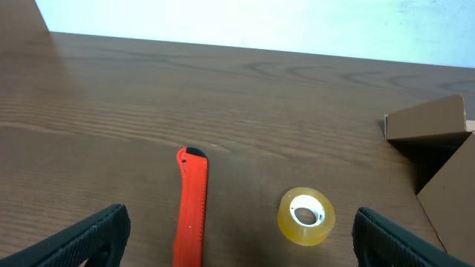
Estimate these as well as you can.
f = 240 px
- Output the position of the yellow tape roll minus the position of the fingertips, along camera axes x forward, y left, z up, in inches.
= [5.0, -2.5, -2.4]
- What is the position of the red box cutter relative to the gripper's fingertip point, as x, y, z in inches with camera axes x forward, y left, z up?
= [7.4, 2.2, 0.2]
